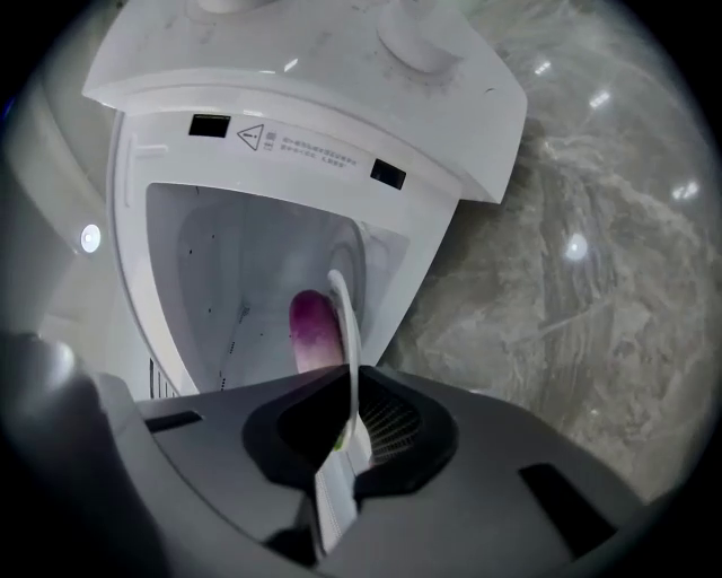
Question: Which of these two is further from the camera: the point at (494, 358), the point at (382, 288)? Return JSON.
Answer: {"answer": "point at (382, 288)"}

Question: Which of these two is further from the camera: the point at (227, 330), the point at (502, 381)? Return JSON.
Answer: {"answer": "point at (227, 330)"}

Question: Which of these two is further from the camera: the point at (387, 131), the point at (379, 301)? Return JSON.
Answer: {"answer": "point at (379, 301)"}

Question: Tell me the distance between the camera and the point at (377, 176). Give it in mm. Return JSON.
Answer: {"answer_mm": 88}

